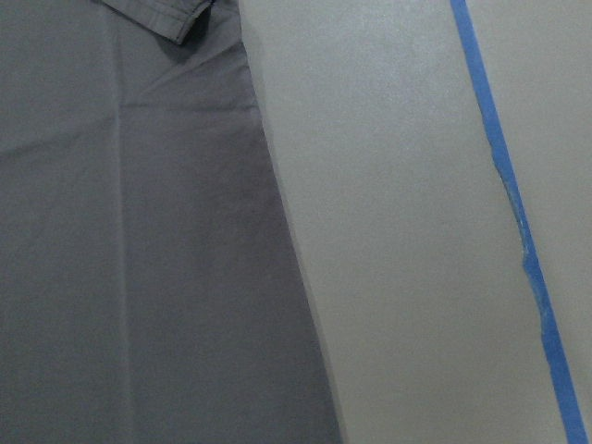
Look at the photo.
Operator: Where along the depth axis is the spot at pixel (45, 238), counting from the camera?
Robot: Approximately 31.8 centimetres
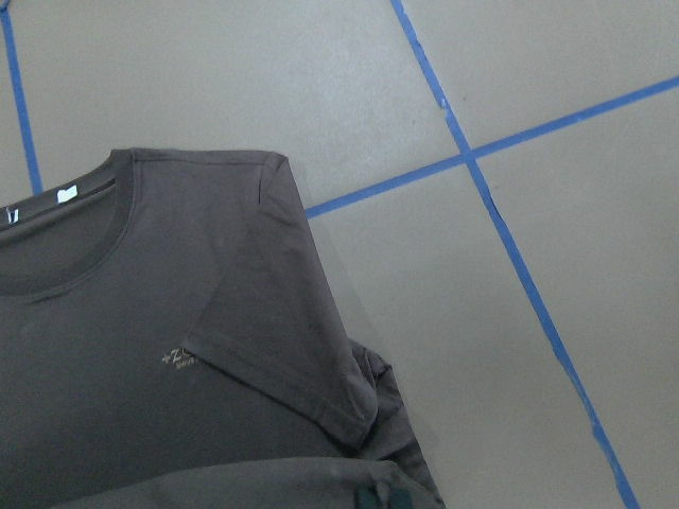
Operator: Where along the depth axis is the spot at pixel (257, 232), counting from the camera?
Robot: Approximately 44.5 centimetres
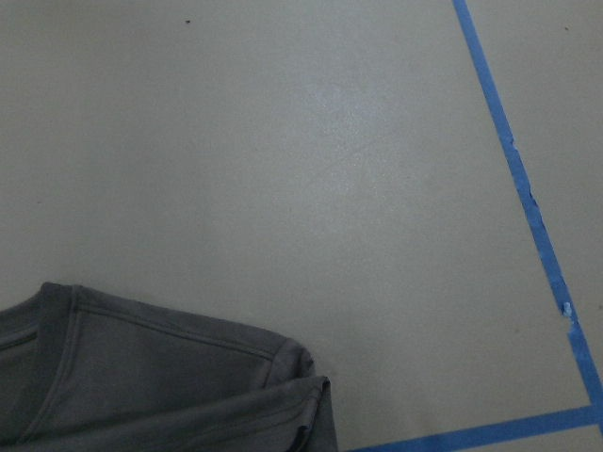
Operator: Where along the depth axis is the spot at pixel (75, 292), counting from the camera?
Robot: Approximately 27.4 centimetres
